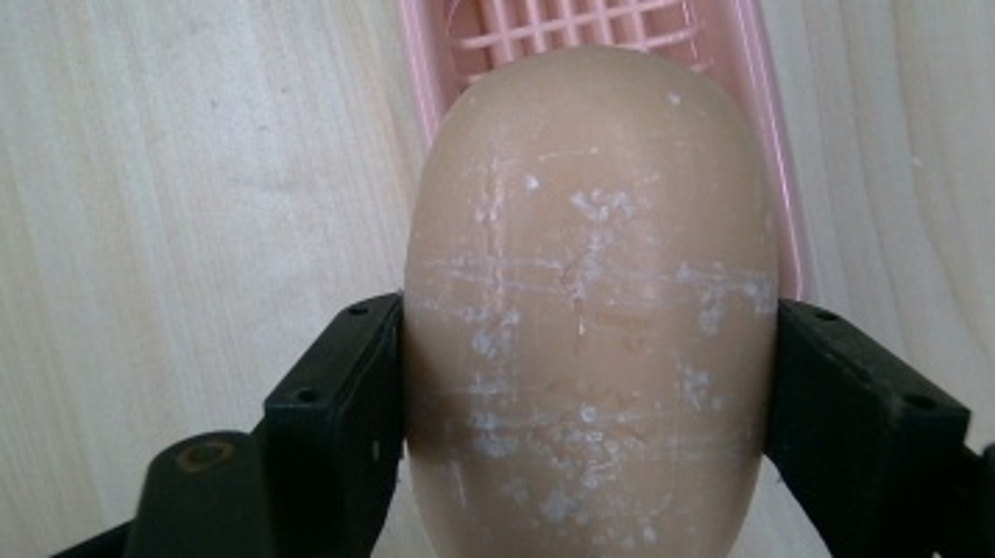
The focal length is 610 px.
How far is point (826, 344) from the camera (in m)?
0.080
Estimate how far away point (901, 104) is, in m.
0.174
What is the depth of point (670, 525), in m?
0.080
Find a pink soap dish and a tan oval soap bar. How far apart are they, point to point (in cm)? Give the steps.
Pink soap dish: at (497, 9), depth ≈ 14.9 cm
Tan oval soap bar: at (592, 277), depth ≈ 7.6 cm
Offset across the image ≈ 7.0 cm
Depth offset = 14.9 − 7.6 = 7.3 cm
Straight-line distance = √(offset across the image² + depth offset²) = √(7.0² + 7.3²) = 10.1 cm
